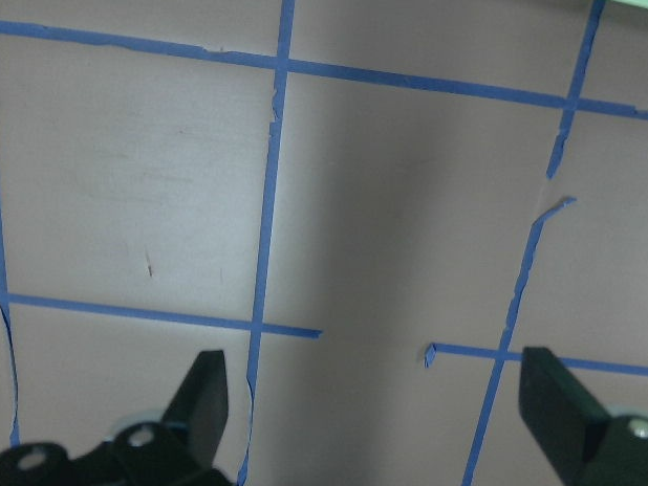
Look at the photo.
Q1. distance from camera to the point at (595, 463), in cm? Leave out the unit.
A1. 8

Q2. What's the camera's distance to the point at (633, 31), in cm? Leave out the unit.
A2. 38

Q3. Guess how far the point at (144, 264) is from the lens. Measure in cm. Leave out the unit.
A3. 45

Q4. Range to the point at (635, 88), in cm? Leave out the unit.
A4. 39

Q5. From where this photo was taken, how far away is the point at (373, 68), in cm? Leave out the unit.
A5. 39

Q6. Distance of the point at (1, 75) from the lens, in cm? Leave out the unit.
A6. 40

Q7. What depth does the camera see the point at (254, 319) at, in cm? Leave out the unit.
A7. 47

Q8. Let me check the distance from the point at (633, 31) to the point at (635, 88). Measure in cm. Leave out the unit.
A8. 4

